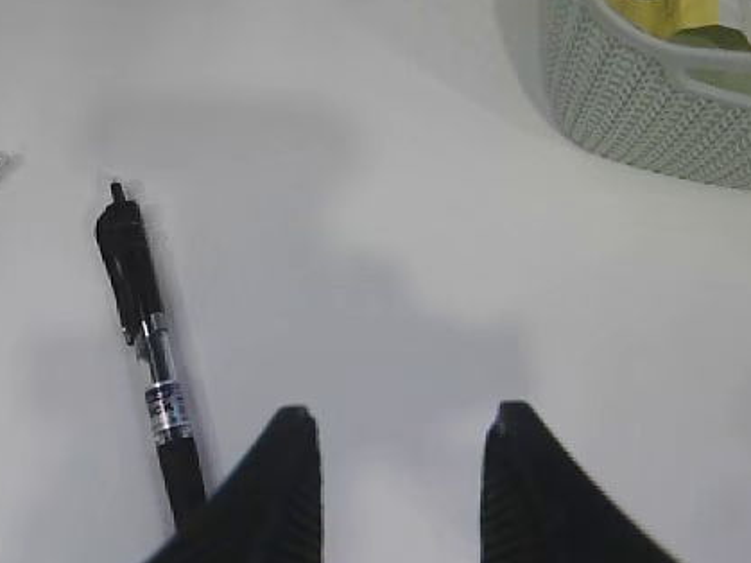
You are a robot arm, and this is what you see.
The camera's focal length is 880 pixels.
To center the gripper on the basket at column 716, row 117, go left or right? Looks like right.
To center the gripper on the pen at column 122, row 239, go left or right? Looks like left.
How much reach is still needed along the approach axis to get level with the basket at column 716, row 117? 6.3 in ahead.
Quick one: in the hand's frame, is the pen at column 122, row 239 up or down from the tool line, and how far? You'd move 1.9 in down.
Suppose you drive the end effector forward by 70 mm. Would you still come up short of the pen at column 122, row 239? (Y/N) Y
